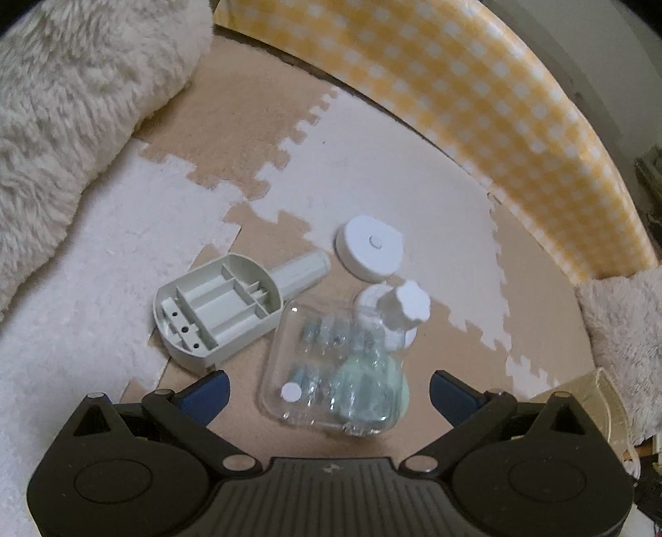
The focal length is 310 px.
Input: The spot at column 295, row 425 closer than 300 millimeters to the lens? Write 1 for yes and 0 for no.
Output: 1
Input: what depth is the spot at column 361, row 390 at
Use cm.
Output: About 16.9 centimeters.
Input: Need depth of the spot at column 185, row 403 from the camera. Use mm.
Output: The depth is 96 millimeters.
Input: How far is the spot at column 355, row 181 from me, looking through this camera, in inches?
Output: Depth: 10.7 inches.
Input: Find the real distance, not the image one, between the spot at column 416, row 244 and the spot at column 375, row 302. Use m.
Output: That's roughly 0.104 meters.
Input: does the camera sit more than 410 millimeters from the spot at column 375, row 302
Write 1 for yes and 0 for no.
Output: 0
